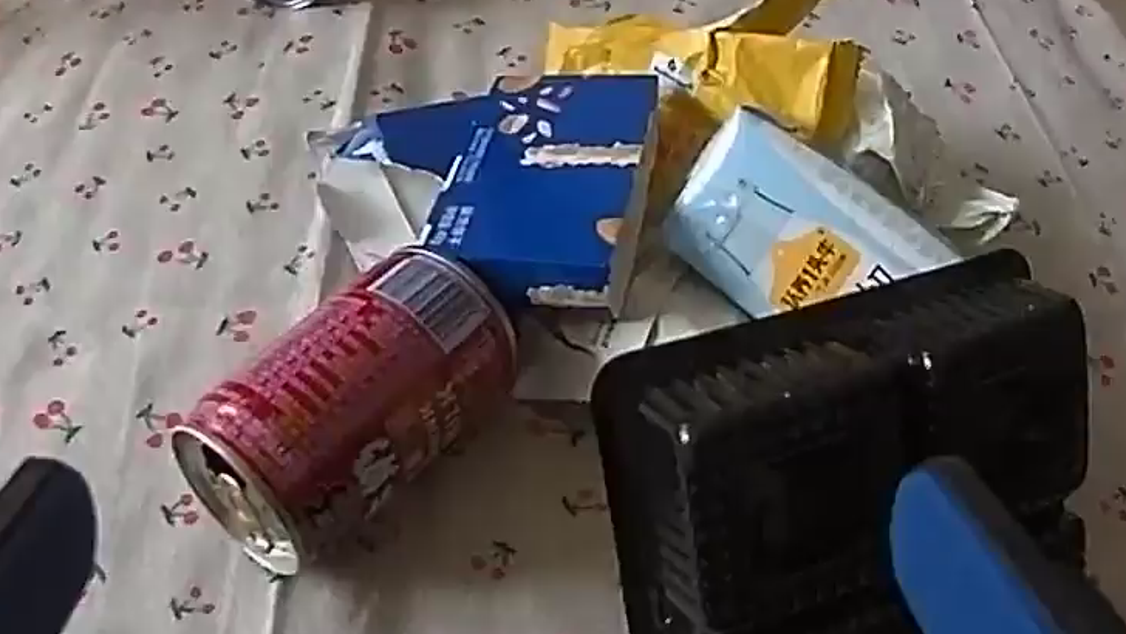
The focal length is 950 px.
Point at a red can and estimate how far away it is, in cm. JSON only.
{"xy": [294, 453], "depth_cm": 21.5}
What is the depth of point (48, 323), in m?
0.30
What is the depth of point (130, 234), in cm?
33.3
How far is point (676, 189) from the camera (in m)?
0.29
